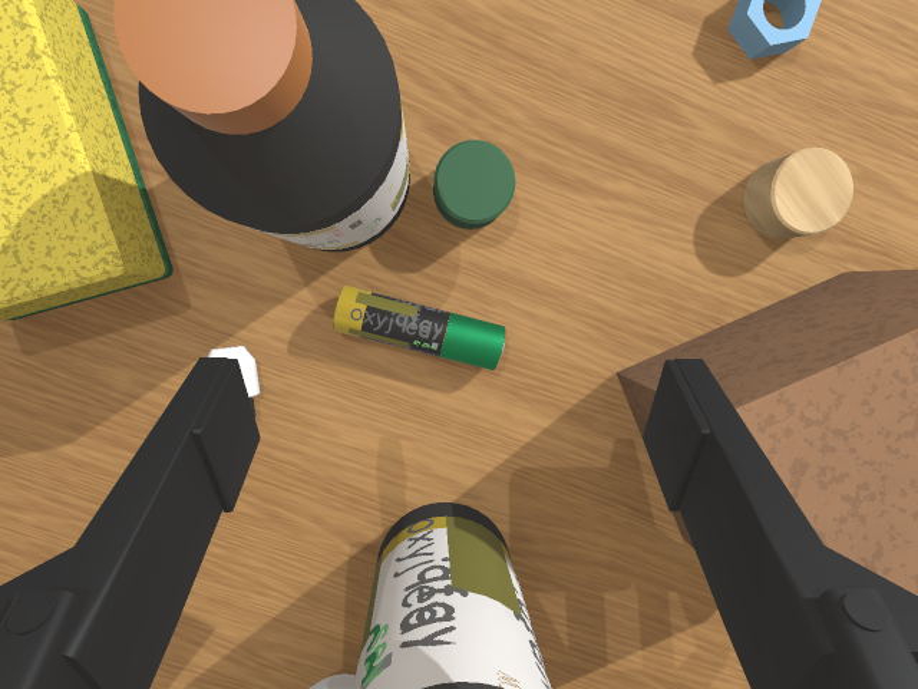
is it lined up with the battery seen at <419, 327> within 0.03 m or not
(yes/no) No
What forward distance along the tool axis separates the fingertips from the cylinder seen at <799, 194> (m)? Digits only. 0.117
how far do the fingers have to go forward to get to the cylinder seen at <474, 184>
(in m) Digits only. 0.111
